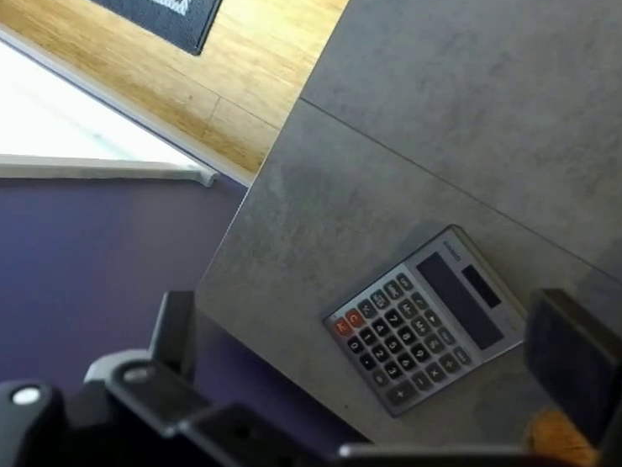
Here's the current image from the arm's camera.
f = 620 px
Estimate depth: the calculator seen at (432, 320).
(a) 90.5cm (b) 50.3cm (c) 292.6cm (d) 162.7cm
b
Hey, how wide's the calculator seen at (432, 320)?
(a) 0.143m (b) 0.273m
a
